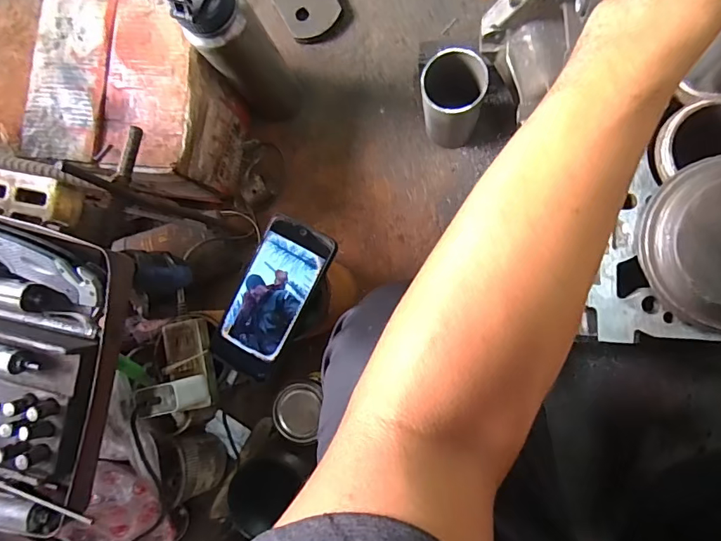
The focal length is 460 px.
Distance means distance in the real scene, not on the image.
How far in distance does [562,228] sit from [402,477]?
123mm

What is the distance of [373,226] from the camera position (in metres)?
0.68

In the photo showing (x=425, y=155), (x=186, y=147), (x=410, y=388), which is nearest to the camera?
(x=410, y=388)

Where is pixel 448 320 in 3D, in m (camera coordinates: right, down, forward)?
(0.037, 0.021, 0.193)

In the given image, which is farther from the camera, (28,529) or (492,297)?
(28,529)

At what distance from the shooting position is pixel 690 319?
33.9 centimetres

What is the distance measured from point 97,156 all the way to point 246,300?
10.97 inches

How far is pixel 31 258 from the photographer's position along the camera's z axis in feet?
1.07

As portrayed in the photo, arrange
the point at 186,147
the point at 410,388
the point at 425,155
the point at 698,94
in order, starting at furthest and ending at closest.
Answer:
the point at 425,155 > the point at 186,147 > the point at 698,94 > the point at 410,388

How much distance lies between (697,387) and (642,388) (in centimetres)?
5.9

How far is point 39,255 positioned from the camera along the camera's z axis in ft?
1.07

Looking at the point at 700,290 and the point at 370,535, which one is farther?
the point at 700,290

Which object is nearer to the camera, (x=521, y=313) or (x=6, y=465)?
(x=521, y=313)

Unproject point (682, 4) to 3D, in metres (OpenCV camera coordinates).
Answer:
(0.144, -0.119, 0.202)

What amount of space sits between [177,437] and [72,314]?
1.163ft

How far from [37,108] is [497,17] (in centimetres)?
57.0

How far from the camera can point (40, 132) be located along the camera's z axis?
1.895 ft

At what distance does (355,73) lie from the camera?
69.4 centimetres

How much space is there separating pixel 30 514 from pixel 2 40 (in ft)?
2.74

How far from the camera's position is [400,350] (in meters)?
0.20

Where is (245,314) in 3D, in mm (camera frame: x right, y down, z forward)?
(-122, 47, 486)

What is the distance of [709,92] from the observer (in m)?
0.35

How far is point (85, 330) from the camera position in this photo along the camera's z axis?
13.05 inches
